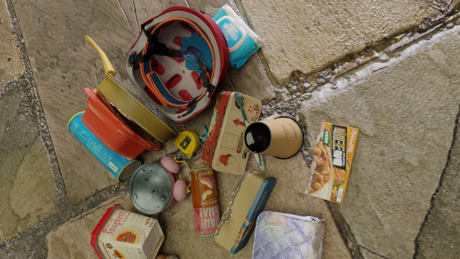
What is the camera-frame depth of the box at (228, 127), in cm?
71.5
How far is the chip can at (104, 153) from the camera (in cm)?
83.7
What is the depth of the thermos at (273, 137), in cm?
66.4
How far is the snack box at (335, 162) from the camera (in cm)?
67.1
